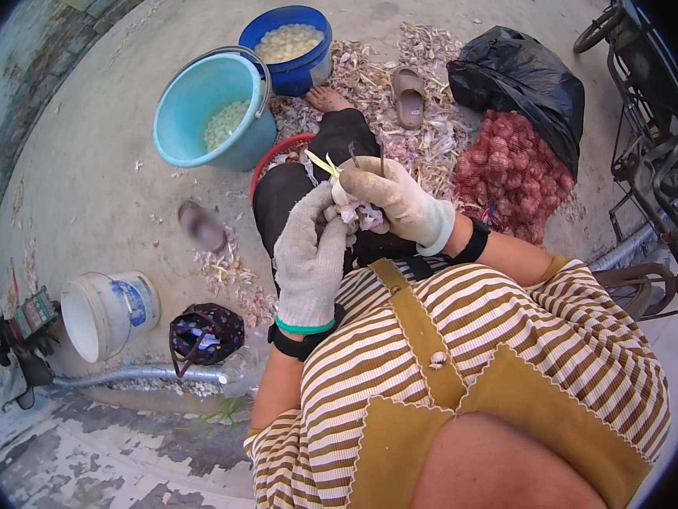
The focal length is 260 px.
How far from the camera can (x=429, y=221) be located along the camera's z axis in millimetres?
253

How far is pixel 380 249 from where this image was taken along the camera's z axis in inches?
15.02

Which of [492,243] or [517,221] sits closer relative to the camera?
[492,243]

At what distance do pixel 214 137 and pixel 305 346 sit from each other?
0.764 meters

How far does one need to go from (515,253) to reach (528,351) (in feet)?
0.503

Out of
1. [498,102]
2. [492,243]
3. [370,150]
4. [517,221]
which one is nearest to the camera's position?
[492,243]

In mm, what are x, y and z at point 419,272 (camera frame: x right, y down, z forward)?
(99, 21, 312)

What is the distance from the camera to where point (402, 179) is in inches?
9.61

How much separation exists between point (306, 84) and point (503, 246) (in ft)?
2.311

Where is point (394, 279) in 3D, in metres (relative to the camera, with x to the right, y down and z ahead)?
(0.071, 0.031, 0.328)

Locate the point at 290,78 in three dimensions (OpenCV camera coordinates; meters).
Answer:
(-0.133, -0.510, 0.621)

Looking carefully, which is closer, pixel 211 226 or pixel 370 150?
pixel 370 150

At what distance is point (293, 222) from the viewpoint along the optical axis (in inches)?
9.29

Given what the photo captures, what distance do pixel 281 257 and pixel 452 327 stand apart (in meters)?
0.164

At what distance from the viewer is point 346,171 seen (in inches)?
8.67

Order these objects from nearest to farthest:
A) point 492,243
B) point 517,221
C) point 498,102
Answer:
point 492,243, point 498,102, point 517,221

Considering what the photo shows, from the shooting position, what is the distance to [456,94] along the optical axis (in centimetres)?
66.8

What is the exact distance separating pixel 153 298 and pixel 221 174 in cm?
55.8

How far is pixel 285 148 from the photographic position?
2.285 ft

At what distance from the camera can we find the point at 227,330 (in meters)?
0.749

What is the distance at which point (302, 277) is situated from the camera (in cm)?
24.5

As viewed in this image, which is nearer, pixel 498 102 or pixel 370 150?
pixel 370 150

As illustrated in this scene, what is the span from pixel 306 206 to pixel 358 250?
20.0cm
